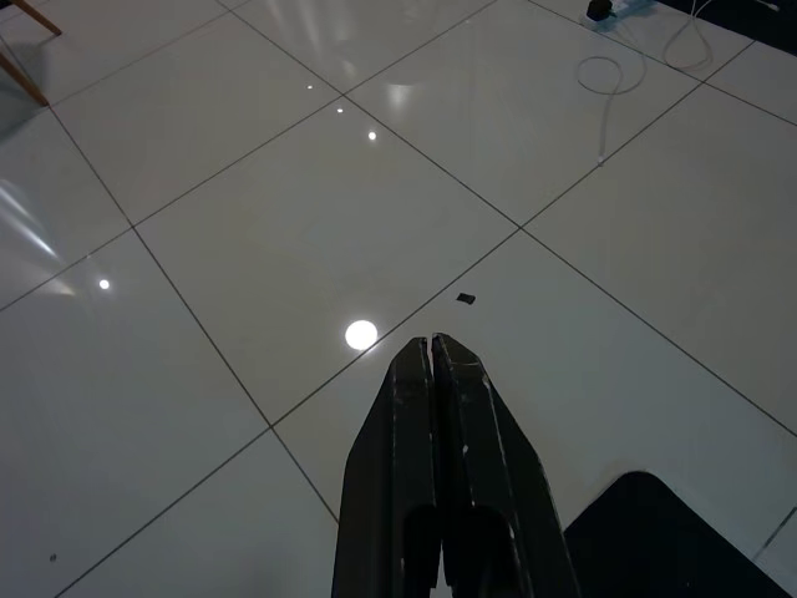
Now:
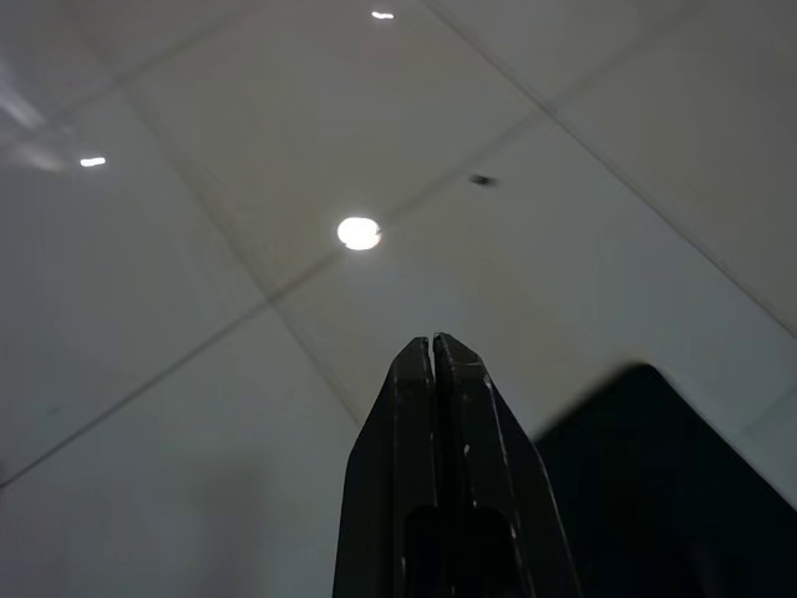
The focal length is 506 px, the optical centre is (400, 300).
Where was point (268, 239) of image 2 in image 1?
[266, 365]
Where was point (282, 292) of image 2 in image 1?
[280, 416]
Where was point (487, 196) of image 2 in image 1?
[472, 311]
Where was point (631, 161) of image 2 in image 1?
[606, 270]
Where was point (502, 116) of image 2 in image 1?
[481, 236]
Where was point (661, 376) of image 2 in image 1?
[660, 483]
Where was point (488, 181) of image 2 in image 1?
[473, 298]
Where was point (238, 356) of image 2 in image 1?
[238, 484]
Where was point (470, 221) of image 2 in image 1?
[458, 336]
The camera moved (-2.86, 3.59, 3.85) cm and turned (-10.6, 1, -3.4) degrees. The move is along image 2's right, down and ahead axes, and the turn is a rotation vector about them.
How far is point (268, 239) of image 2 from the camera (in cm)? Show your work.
In image 1: (266, 365)
Lens distortion: small
With the camera's turn undone = (266, 365) rotated by (10.6, -1, 3.4) degrees = (256, 263)
Disparity in y = 263 − 239 = 24 px
Pixels from centre = 263 − 300 = -37 px
Depth = (focal length × move down − pixels from centre × move ahead) ÷ disparity = (506 × 3.59 − (-37) × 3.85) ÷ 24 = (1816.54 − (-142.45)) ÷ 24 = 1958.99 ÷ 24 = 81.6 cm
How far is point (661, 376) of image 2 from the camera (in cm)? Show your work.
In image 1: (660, 483)
Lens distortion: small
With the camera's turn undone = (660, 483) rotated by (10.6, -1, 3.4) degrees = (629, 395)
Disparity in x = 629 − 661 = -32 px
Pixels from centre = 629 − 400 = 229 px
Depth = (focal length × move right − pixels from centre × move ahead) ÷ disparity = (506 × (-2.86) − 229 × 3.85) ÷ (-32) = (-1447.16 − 881.65) ÷ (-32) = -2328.81 ÷ (-32) = 72.8 cm
